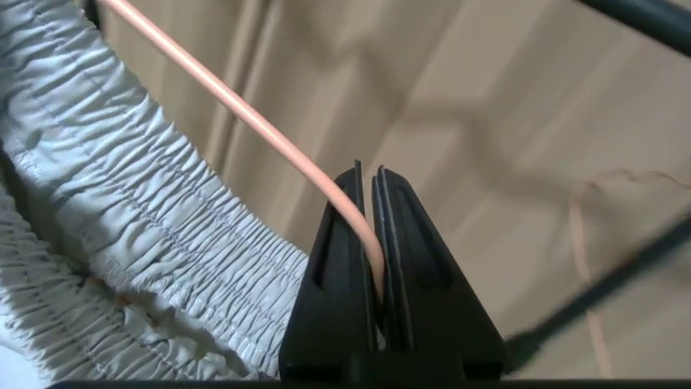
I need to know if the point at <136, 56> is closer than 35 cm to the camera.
no

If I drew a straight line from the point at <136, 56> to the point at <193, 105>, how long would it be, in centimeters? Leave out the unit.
15.4

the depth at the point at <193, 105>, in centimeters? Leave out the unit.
72.7

